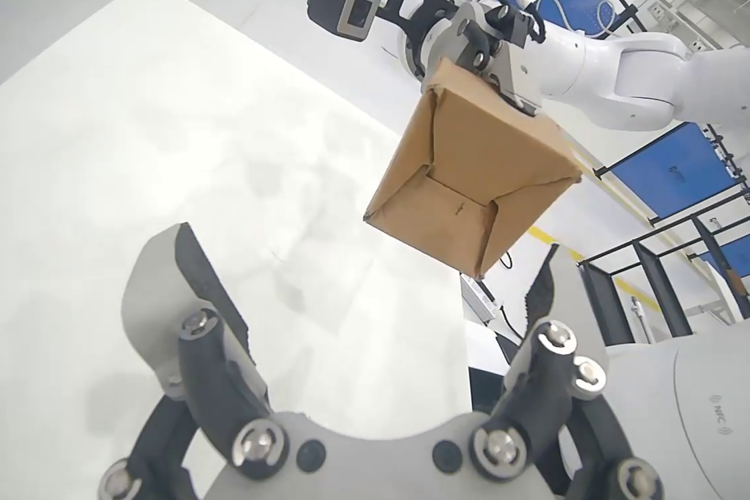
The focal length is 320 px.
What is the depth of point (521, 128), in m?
0.14
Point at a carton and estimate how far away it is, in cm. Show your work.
Location: (469, 175)
Edge pixels: (401, 139), (543, 213)
Span in the image = √((543 - 401)² + (213 - 139)²) = 160 px
Real span ≈ 7.8 cm
Depth = focal length × real span / span in the image = 320 × 7.8 / 160 = 15.6 cm
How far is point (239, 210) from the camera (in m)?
0.35
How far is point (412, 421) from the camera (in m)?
0.35
